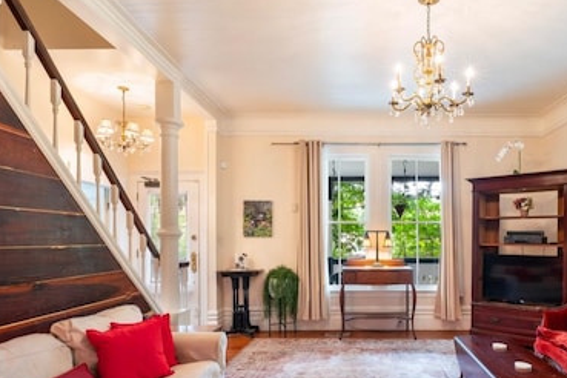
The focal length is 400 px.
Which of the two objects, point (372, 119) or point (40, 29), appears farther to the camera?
point (372, 119)

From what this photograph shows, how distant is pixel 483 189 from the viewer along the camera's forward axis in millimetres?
4523

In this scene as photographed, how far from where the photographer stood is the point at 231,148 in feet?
18.9

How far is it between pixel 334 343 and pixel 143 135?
10.9 ft

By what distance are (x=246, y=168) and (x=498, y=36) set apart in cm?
351

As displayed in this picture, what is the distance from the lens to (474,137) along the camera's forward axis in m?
5.15

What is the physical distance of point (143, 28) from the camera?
11.7 feet

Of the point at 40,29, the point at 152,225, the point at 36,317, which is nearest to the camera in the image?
the point at 36,317

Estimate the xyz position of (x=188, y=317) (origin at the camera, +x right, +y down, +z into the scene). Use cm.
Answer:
(-89, 128, 400)

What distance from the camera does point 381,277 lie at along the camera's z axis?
4764mm

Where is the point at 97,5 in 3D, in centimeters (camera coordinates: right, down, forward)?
(-119, -119, 311)

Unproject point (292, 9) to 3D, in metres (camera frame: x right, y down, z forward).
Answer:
(0.11, -1.26, 3.05)

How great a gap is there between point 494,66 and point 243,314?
163 inches

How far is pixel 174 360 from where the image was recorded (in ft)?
8.97

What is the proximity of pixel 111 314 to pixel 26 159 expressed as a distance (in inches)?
41.8

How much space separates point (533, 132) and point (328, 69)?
10.3ft

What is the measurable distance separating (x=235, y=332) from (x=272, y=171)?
87.2 inches

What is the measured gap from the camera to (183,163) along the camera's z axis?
19.0ft

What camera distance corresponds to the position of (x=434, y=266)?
5.18 metres

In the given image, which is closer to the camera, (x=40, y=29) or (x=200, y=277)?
(x=40, y=29)

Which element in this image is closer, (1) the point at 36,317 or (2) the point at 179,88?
(1) the point at 36,317

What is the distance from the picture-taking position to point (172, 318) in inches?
147

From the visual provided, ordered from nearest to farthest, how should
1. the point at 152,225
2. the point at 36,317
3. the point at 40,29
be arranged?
the point at 36,317 → the point at 40,29 → the point at 152,225
